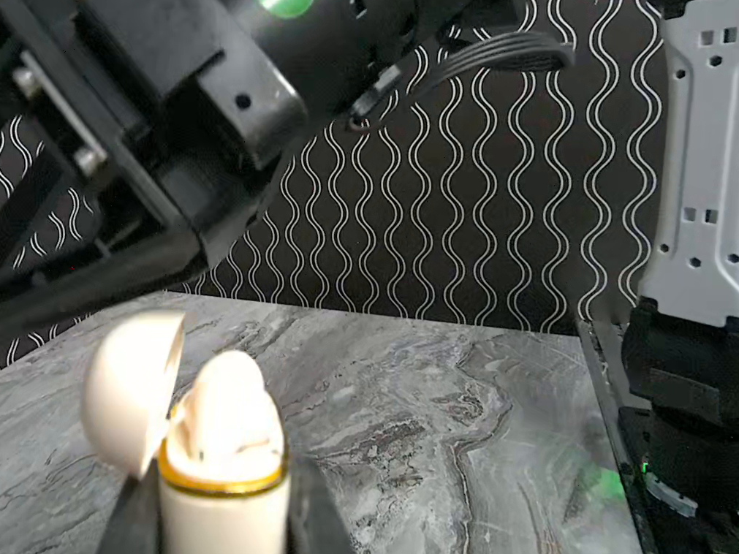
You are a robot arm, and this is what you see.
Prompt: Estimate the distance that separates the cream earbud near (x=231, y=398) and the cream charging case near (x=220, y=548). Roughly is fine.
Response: Roughly 2 cm

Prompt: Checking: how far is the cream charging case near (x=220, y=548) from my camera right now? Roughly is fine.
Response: Roughly 7 cm

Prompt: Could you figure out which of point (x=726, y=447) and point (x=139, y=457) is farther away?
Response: Point (x=726, y=447)

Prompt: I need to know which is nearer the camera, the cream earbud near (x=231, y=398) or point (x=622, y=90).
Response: The cream earbud near (x=231, y=398)

